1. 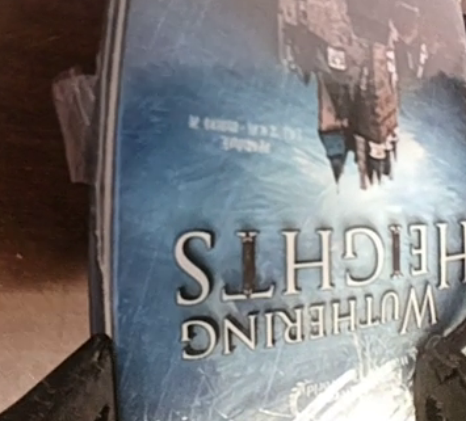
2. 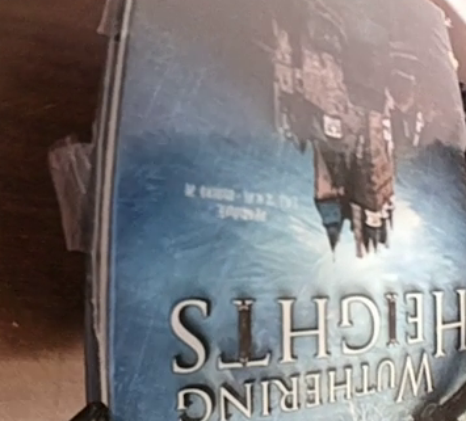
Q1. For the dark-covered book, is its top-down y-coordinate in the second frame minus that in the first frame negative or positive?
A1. positive

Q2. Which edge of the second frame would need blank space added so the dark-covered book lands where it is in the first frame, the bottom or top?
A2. bottom

